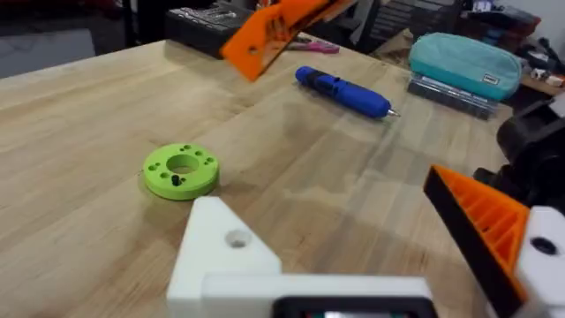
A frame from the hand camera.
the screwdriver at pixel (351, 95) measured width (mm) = 44
